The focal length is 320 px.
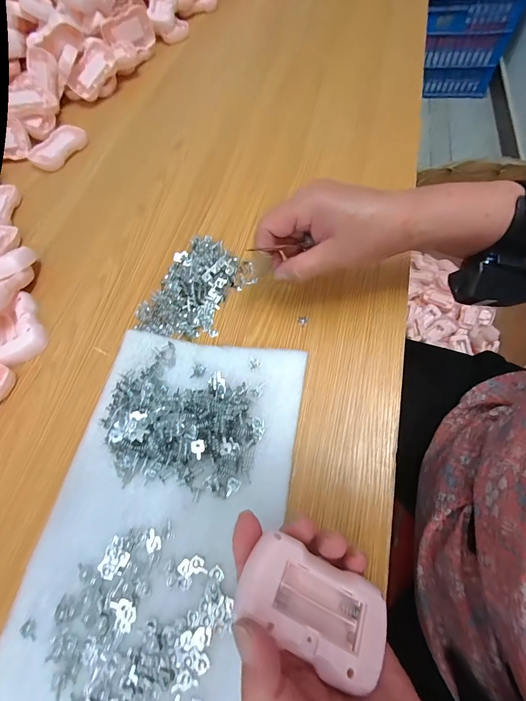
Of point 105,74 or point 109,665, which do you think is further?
point 105,74

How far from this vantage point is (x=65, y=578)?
245 mm

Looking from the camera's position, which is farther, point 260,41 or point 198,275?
point 260,41

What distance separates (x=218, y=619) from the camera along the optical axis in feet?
0.724

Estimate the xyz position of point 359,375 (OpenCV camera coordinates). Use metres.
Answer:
(0.088, 0.022, 0.294)

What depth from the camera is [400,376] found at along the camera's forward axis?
11.48 inches

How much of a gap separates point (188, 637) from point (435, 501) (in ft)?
0.778

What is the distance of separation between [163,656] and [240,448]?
14.3cm

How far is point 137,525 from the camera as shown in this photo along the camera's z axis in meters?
0.254

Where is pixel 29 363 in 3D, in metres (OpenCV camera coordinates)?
(-0.247, 0.014, 0.342)

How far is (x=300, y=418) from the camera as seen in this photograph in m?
0.281

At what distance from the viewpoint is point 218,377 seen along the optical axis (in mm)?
300

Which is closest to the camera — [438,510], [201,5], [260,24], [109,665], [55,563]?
[109,665]

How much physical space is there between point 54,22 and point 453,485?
34.02 inches

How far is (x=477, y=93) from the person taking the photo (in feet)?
5.328

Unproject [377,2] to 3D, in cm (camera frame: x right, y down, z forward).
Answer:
(27.3, -83.2, 77.1)

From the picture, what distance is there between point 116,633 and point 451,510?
28.3 centimetres

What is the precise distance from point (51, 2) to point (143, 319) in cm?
70.6

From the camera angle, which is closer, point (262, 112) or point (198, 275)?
point (198, 275)

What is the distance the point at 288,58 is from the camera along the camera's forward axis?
821 mm

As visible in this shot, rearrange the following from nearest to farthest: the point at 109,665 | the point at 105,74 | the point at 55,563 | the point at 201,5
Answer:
1. the point at 109,665
2. the point at 55,563
3. the point at 105,74
4. the point at 201,5

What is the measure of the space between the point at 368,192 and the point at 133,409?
0.264m

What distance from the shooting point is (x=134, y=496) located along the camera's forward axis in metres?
0.262
